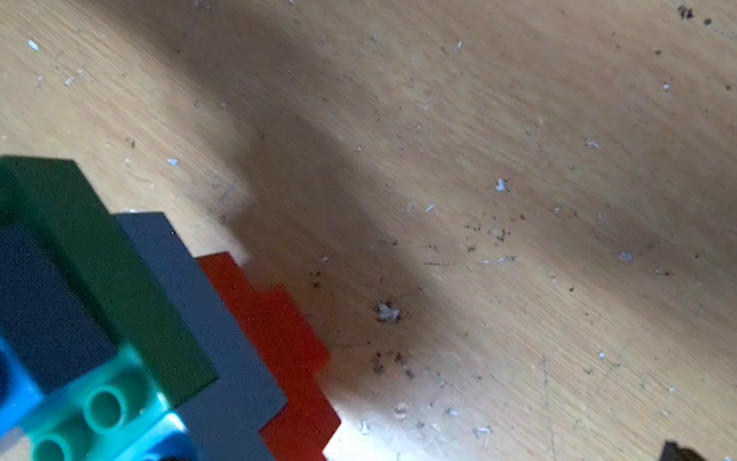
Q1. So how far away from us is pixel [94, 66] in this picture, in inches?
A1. 7.5in.

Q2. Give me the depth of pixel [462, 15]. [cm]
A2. 16.1cm.

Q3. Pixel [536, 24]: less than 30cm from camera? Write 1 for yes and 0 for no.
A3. 1

